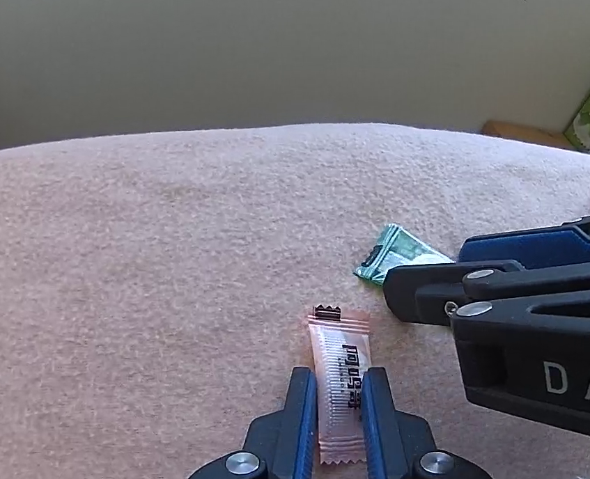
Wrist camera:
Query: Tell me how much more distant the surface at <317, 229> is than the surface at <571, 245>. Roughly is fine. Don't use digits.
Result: forty-six millimetres
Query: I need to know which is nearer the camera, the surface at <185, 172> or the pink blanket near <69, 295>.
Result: the pink blanket near <69, 295>
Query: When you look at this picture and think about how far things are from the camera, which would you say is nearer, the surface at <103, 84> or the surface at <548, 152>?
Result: the surface at <548, 152>
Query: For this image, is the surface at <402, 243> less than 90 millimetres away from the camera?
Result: no
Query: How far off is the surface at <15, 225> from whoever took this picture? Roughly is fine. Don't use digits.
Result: one hundred forty-two millimetres
